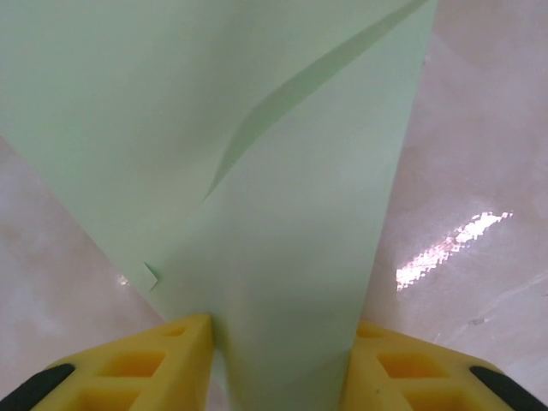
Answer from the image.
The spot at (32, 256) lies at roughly 0.095 m from the camera.
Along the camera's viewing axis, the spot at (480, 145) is 0.084 m out.
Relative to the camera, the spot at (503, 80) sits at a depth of 0.081 m.
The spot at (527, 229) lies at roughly 0.086 m from the camera.
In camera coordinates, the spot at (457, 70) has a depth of 0.081 m.
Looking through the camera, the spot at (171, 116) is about 0.086 m away.
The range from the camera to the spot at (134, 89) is 0.085 m.
